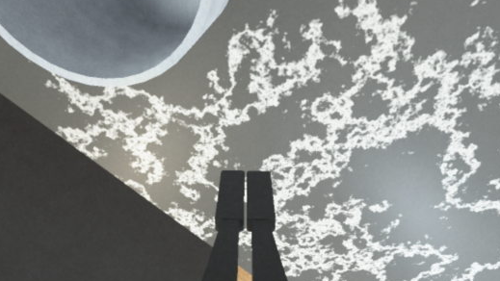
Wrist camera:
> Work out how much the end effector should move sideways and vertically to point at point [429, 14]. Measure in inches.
right: 4.8 inches / up: 2.3 inches
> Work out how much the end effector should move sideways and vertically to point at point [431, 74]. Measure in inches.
right: 5.4 inches / up: 0.6 inches
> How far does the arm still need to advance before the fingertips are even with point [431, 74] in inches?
~4.0 inches
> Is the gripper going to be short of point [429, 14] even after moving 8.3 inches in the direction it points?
nope
